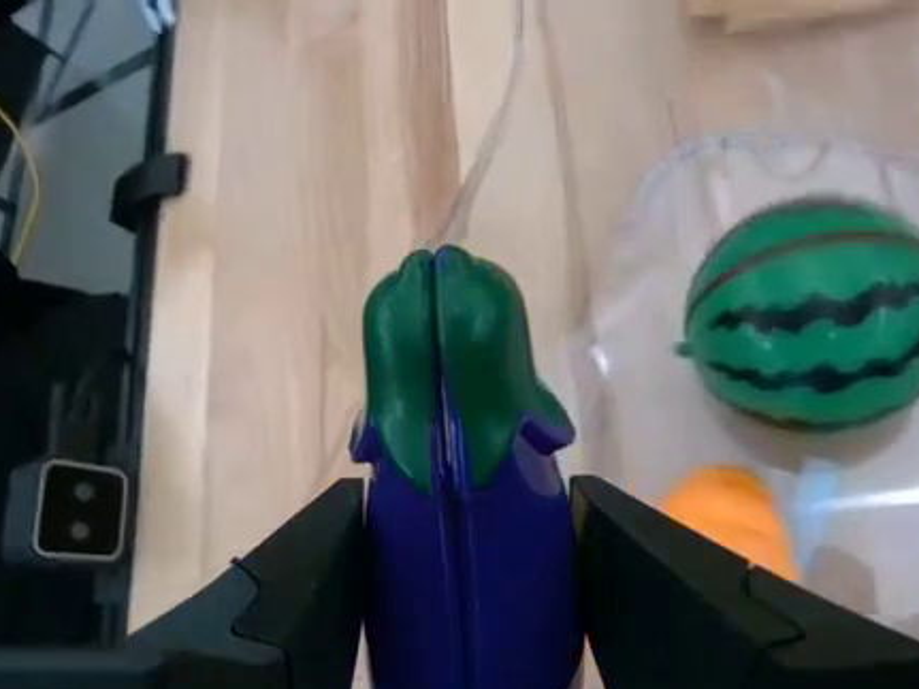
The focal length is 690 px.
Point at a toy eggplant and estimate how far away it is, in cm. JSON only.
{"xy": [448, 502], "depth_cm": 8.1}
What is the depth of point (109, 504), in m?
0.322
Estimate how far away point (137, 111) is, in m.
1.846
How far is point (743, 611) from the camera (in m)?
0.064
